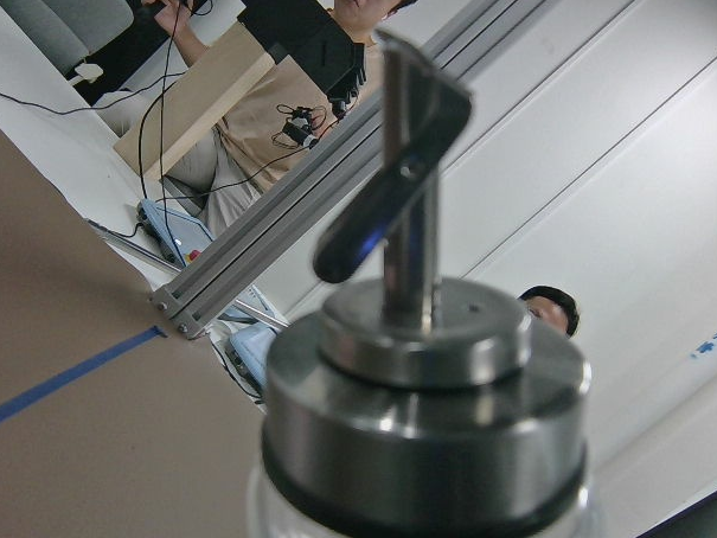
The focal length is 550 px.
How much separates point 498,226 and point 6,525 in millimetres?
2335

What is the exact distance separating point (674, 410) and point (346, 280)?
2.488 m

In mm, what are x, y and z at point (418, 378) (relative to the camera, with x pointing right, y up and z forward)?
(17, -30, 151)

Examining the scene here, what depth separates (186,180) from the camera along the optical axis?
1.548 m

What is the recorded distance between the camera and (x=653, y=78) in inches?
92.24

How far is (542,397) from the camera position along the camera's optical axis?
15.8cm

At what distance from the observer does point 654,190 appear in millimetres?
2403

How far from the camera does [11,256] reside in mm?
464

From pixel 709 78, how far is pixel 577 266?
954 mm

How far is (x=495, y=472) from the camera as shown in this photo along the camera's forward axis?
14.3cm

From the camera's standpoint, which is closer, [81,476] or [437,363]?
[437,363]

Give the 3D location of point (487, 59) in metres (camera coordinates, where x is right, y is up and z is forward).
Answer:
(0.126, 0.205, 0.538)

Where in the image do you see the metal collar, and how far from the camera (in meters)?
(424, 396), 0.151 meters

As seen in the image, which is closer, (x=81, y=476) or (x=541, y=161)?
(x=81, y=476)

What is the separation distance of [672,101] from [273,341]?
266.6 centimetres

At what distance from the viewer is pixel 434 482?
14.0 cm

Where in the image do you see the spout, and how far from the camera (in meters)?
[399,166], 0.155 meters

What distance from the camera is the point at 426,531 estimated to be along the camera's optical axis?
0.463ft

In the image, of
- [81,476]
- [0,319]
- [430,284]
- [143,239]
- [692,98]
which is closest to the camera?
[430,284]
